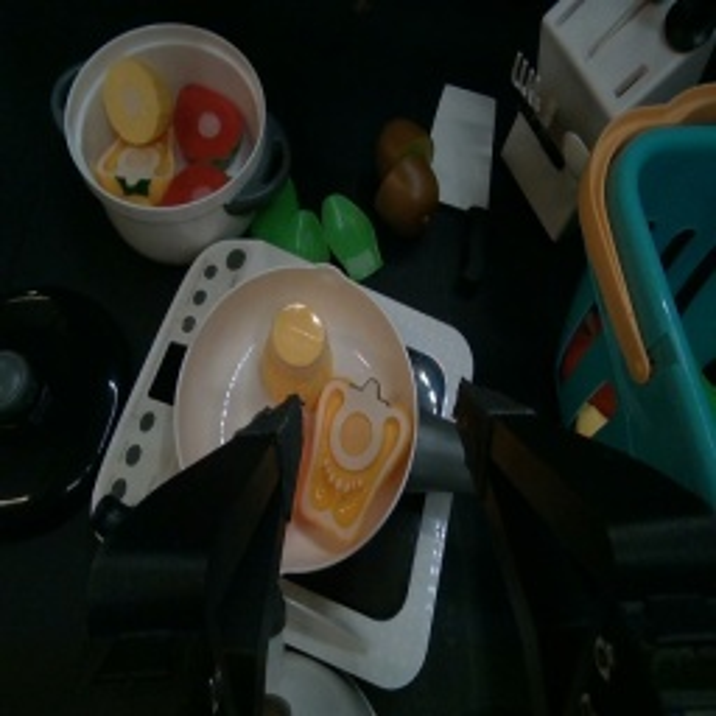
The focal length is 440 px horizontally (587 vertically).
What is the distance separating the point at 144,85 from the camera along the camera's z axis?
30.5 centimetres

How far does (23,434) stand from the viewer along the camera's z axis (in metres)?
0.253

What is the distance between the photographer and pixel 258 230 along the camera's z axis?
1.036ft

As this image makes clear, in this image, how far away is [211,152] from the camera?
1.040ft

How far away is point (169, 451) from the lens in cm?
25.9

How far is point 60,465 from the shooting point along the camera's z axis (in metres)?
0.252

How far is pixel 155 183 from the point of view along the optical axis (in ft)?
1.001

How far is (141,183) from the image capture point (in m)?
0.304

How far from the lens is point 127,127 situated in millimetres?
304
